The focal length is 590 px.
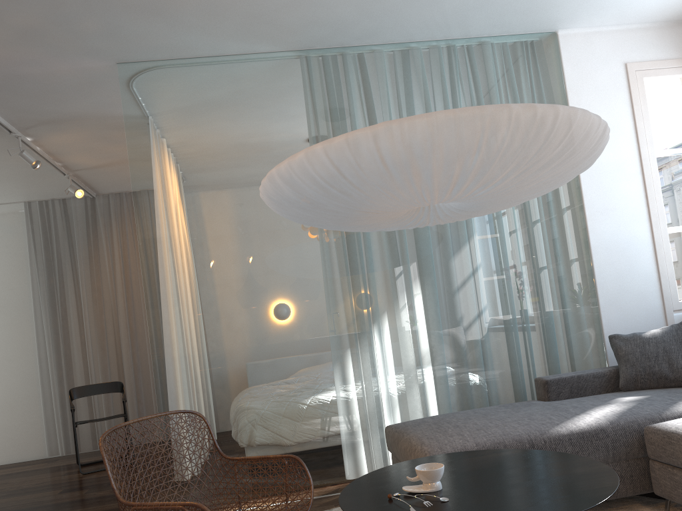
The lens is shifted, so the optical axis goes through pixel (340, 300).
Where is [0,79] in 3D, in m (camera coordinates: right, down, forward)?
(-2.09, -1.35, 3.61)

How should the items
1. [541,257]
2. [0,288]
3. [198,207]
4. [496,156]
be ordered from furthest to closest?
[0,288] > [541,257] > [198,207] > [496,156]

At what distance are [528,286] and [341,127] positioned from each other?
1.58m

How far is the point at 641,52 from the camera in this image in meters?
4.02

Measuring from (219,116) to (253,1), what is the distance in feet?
2.44

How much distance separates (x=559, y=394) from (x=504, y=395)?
41cm

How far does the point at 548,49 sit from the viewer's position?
394 cm

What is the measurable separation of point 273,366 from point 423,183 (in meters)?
1.86

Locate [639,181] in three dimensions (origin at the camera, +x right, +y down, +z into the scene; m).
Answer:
(2.00, -0.80, 3.96)

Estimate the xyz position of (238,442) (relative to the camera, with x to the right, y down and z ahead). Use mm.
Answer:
(-615, 862, 3544)

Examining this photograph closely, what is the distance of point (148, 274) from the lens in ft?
11.6

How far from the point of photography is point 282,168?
2.16 metres

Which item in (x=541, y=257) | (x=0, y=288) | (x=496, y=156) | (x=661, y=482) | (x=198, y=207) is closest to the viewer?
(x=496, y=156)

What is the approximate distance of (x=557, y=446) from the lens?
258 centimetres

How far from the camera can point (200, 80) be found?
3652 millimetres

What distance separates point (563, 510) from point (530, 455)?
59 cm

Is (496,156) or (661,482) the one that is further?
(661,482)

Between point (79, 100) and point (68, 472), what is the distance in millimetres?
3404

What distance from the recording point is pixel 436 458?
87.0 inches

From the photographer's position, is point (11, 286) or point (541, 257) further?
point (11, 286)

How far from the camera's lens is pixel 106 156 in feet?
17.2

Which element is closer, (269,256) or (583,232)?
(269,256)

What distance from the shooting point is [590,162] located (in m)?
2.36
